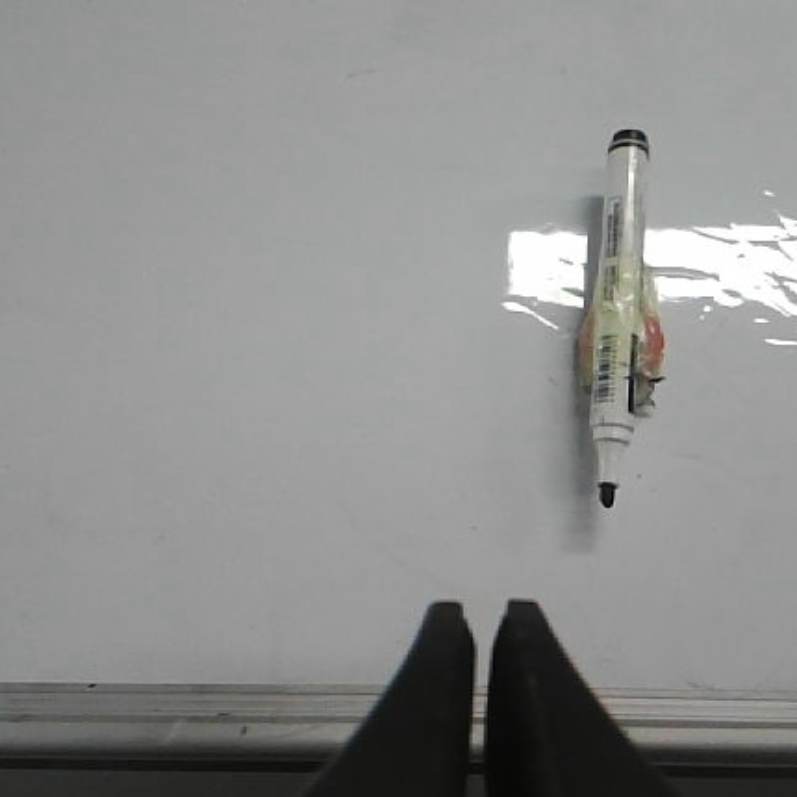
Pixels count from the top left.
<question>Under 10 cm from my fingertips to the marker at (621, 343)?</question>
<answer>No</answer>
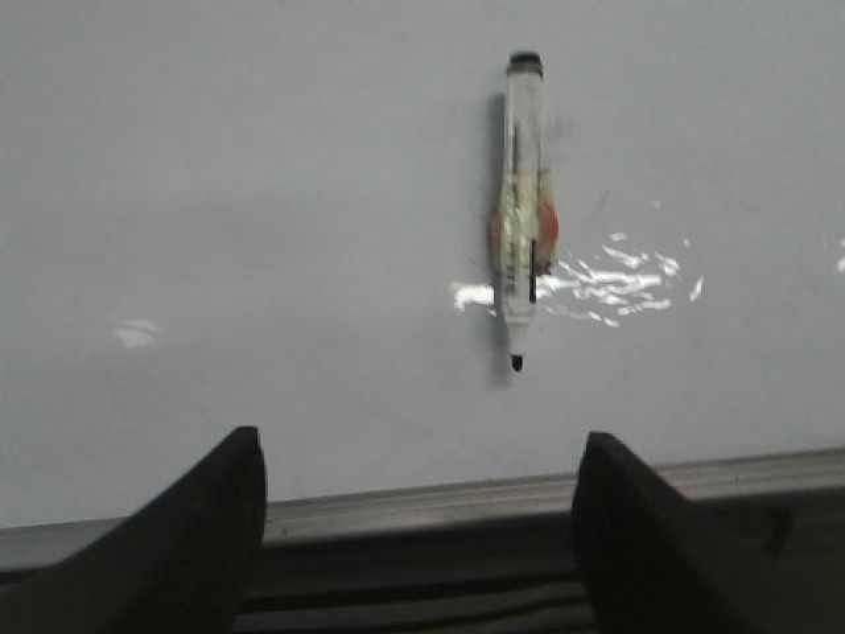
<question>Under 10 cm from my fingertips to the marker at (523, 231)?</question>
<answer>No</answer>
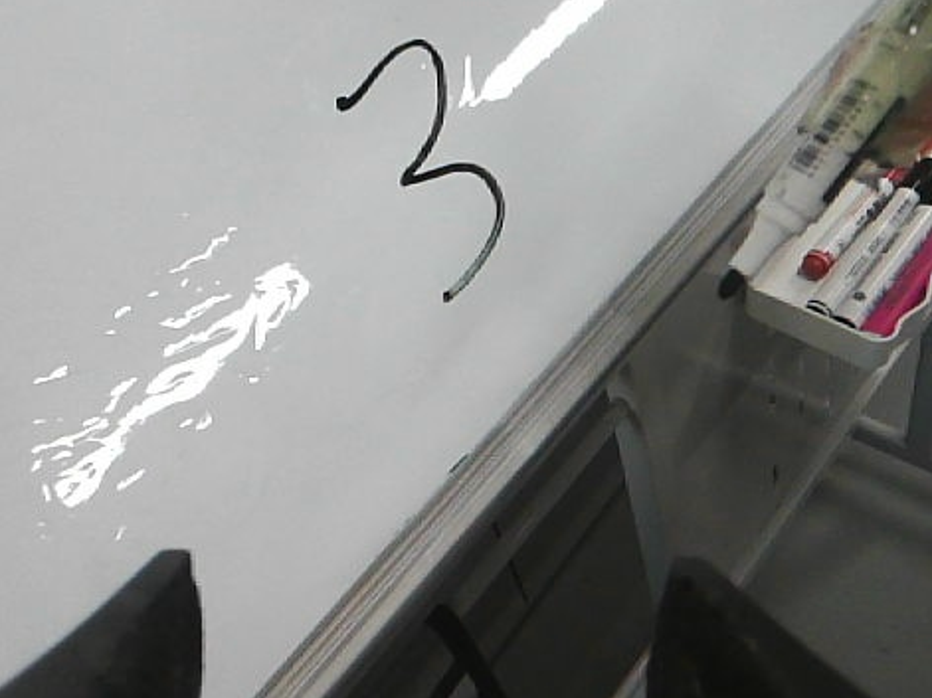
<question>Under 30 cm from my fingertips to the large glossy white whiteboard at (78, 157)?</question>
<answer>Yes</answer>
